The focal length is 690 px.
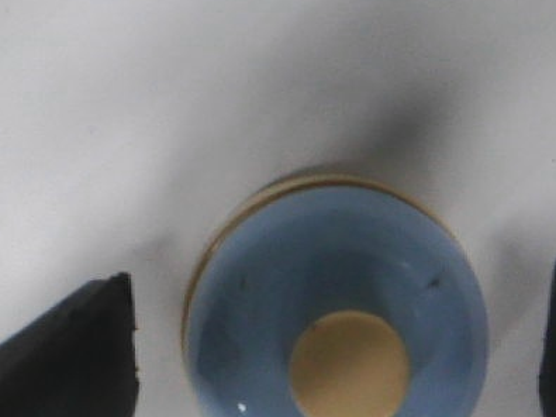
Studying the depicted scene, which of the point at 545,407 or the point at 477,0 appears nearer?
the point at 545,407

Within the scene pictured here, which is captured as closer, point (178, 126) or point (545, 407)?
point (545, 407)

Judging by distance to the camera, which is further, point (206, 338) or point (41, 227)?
point (41, 227)

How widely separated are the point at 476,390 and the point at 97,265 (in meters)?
0.082

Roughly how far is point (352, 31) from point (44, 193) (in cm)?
7.4

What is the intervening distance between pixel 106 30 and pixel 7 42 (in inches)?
0.81

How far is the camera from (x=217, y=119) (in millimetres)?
149

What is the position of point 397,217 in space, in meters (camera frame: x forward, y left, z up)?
(0.127, -0.022, -0.002)

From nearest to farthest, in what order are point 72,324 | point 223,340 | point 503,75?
point 72,324 < point 223,340 < point 503,75

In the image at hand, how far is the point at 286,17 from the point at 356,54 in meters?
0.017

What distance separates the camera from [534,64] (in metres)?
0.146

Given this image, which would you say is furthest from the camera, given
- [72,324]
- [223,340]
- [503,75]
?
[503,75]

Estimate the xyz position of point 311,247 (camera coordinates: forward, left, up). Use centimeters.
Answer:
(12.4, -0.6, -0.7)

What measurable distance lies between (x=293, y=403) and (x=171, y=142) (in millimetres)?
61

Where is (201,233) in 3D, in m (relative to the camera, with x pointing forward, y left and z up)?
(0.152, 0.016, -0.005)

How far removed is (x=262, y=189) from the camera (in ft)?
0.493

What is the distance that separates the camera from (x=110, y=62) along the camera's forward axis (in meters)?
0.149

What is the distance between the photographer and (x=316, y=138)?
149mm

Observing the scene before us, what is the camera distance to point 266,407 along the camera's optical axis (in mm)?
122

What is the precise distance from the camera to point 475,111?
14.7 centimetres

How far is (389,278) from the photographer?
0.120m

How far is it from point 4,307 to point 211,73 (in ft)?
0.217

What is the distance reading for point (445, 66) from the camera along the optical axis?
0.146 m
